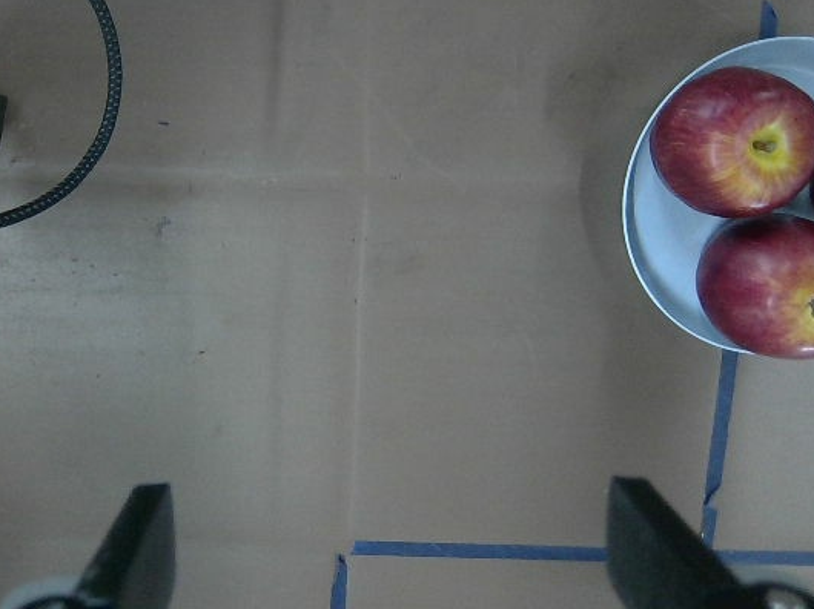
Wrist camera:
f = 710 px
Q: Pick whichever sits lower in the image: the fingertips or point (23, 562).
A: point (23, 562)
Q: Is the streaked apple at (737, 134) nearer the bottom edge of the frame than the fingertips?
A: no
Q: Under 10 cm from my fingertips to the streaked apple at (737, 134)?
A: no
